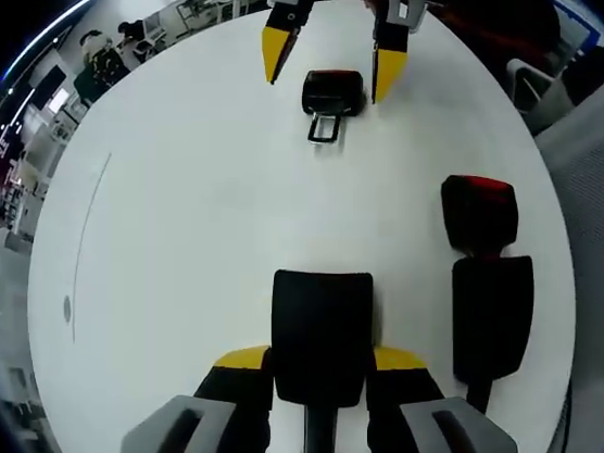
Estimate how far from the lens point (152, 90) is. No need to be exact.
It's about 0.29 meters away.
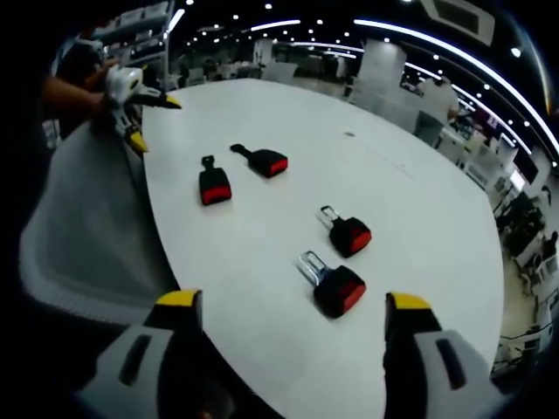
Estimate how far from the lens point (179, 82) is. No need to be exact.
It's about 3.13 meters away.
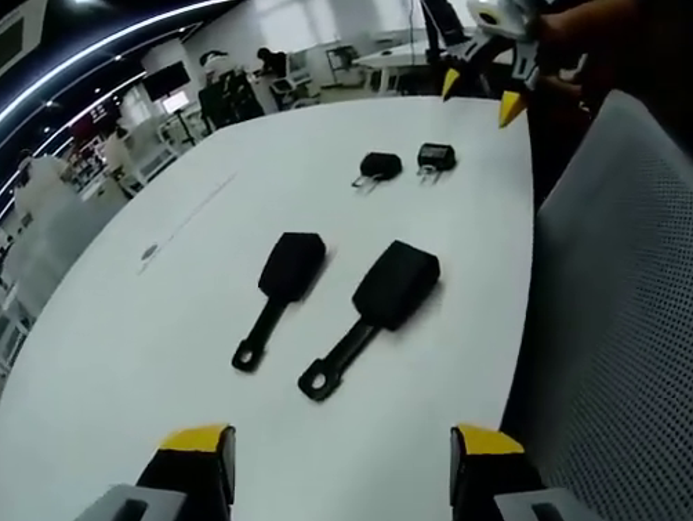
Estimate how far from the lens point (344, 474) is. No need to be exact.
It's about 0.17 meters away.
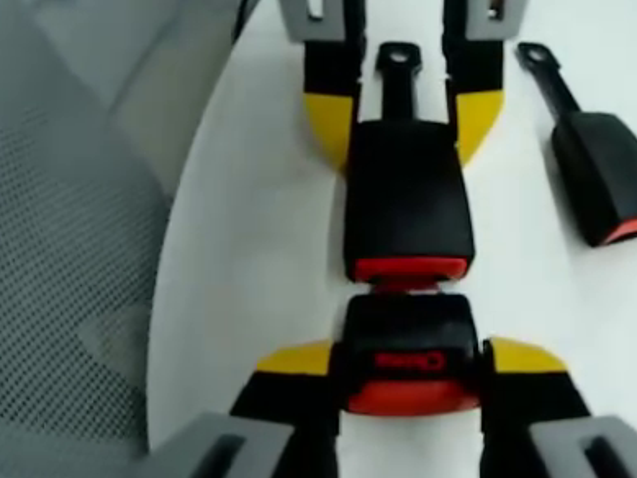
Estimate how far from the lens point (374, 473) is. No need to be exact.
It's about 0.12 meters away.
